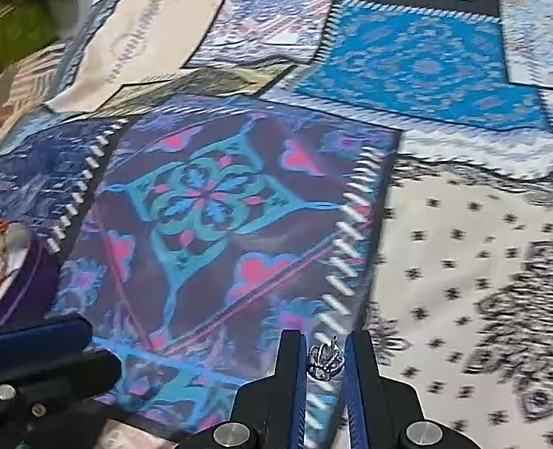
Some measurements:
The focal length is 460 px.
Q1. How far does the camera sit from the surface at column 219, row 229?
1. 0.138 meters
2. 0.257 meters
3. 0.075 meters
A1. 2

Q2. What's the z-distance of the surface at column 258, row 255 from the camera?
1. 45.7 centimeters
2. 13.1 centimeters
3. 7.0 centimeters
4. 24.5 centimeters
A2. 4

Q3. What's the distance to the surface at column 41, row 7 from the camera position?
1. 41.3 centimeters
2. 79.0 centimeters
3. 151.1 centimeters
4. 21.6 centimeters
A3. 3

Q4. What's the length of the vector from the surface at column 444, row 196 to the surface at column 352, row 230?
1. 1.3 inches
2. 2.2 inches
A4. 2

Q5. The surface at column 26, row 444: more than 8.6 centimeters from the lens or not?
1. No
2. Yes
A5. 2

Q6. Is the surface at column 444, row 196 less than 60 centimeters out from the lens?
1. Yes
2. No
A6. 1

